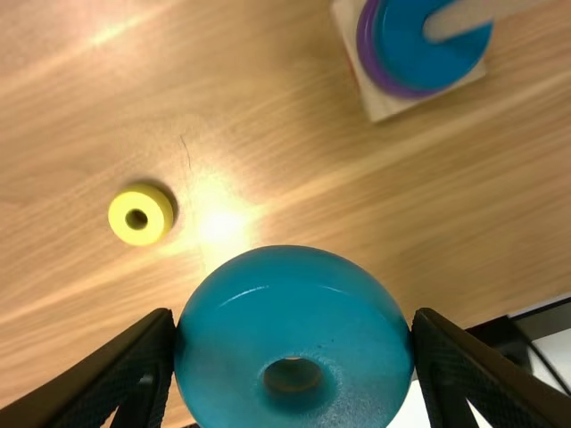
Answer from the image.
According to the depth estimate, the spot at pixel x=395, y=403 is 0.086 m from the camera.
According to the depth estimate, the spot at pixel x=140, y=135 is 0.268 m from the camera.
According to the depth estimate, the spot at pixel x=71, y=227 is 0.289 m from the camera.
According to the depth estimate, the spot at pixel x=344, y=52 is 0.252 m from the camera.
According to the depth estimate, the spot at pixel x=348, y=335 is 0.081 m from the camera.
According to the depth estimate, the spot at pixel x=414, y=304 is 0.314 m from the camera.
